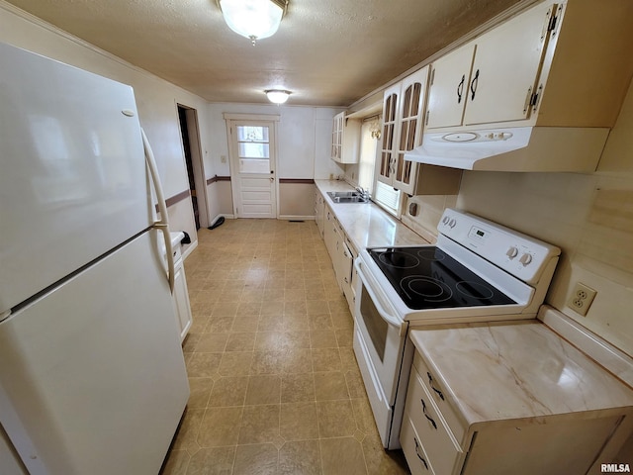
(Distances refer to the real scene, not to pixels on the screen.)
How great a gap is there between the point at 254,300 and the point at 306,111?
3907 millimetres

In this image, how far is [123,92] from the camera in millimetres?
1027

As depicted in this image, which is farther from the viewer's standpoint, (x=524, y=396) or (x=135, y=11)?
(x=135, y=11)

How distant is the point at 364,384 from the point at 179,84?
4053 mm

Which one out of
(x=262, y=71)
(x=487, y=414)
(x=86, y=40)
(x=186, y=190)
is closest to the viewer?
(x=487, y=414)

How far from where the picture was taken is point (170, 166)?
3.34m

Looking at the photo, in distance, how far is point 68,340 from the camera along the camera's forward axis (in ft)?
2.51

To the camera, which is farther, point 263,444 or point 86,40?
point 86,40

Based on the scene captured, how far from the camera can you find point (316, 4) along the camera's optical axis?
1.32 m

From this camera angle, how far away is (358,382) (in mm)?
1847

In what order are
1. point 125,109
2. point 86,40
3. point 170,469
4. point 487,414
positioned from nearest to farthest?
point 487,414 → point 125,109 → point 170,469 → point 86,40

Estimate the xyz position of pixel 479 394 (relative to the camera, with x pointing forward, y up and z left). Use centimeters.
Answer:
(82, -50, -51)

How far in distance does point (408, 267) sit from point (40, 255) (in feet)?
5.10

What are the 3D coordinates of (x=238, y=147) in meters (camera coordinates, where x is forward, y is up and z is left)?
(5.25, 1.80, 1.57)

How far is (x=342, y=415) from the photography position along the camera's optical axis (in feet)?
5.33

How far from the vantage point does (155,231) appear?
4.09 ft

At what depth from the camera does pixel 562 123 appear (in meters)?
0.90

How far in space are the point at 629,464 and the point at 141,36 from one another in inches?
128

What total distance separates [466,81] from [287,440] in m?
2.10

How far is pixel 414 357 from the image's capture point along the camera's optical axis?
1.15 metres

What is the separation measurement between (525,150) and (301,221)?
4824 mm

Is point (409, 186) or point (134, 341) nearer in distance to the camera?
point (134, 341)

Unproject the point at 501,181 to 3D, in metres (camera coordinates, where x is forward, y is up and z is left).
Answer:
(1.40, 0.30, -1.00)
